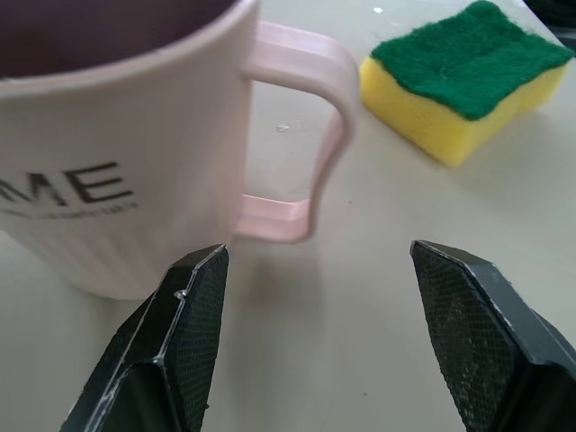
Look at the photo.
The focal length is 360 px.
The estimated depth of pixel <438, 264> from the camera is 8.4 cm.
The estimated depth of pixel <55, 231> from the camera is 8.1 cm.
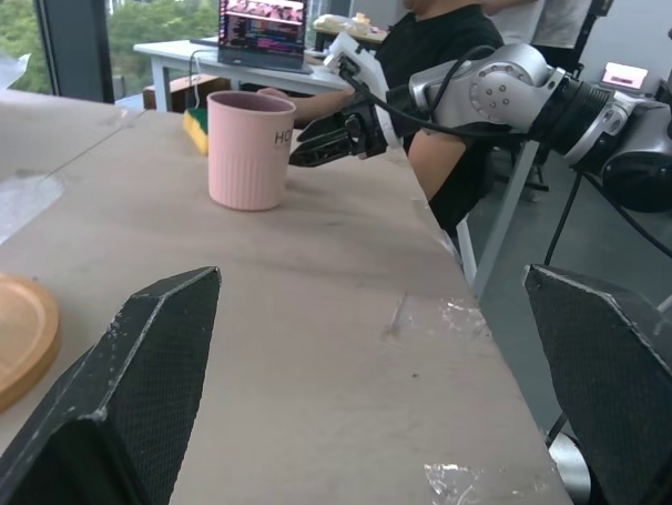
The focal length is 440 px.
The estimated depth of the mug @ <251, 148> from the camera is 36.4 cm.
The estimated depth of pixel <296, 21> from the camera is 138.2 cm.
